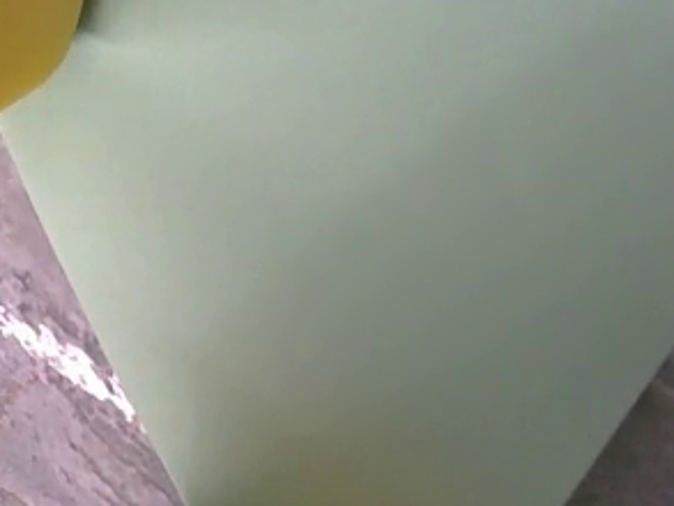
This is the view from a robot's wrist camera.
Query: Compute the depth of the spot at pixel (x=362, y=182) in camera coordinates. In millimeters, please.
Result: 69 millimeters
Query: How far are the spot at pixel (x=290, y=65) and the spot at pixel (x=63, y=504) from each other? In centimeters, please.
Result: 6.2 centimeters
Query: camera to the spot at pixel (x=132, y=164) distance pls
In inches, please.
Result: 3.1 inches
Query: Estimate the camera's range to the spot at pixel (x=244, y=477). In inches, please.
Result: 3.3 inches
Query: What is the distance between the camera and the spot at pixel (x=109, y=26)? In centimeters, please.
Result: 7.3 centimeters
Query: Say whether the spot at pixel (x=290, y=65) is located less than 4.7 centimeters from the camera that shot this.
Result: No
